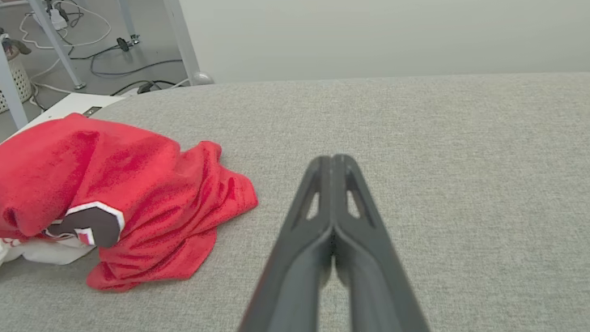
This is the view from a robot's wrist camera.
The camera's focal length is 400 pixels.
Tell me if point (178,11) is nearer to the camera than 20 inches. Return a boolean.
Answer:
False
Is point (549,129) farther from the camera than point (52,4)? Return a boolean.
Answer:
False
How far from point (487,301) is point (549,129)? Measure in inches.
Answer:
7.4 inches
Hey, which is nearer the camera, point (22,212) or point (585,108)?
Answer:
Point (22,212)
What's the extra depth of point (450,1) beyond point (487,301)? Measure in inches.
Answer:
14.0 inches
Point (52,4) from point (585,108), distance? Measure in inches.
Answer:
89.4 inches
